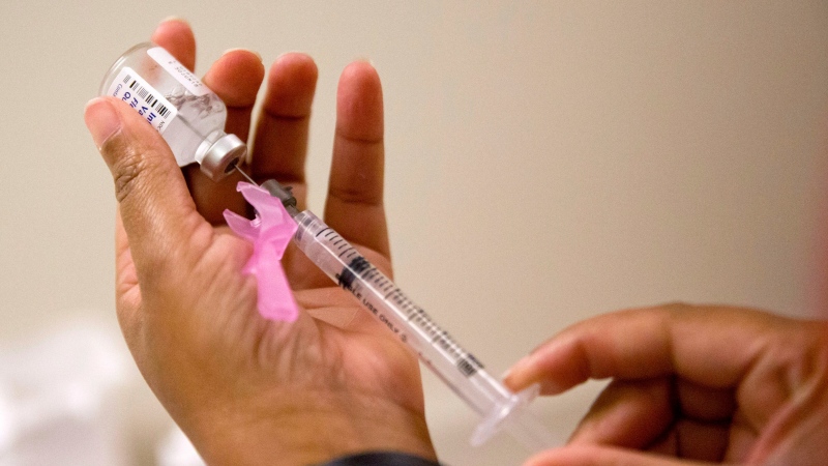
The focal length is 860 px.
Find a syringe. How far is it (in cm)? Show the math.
Pixel: (416, 328)
Endpoints: (239, 170), (546, 446)
Apparent size = sqrt((546 - 239)^2 + (446 - 170)^2) = 413 px
Real size ≈ 10.3 cm
Distance from the camera = focal length * real size / apparent size = 860 * 10.3 / 413 = 21.4 cm
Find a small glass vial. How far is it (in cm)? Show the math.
Pixel: (176, 108)
Endpoints: (122, 55), (235, 166)
Apparent size = sqrt((235 - 122)^2 + (166 - 55)^2) = 158 px
Real size ≈ 4.3 cm
Distance from the camera = focal length * real size / apparent size = 860 * 4.3 / 158 = 23.4 cm
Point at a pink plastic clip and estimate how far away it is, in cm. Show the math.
Pixel: (267, 251)
Endpoints: (254, 184), (282, 320)
Apparent size = sqrt((282 - 254)^2 + (320 - 184)^2) = 139 px
Real size ≈ 3.7 cm
Distance from the camera = focal length * real size / apparent size = 860 * 3.7 / 139 = 22.9 cm
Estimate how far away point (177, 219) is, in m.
0.218
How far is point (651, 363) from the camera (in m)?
0.196
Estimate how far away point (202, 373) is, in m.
0.214
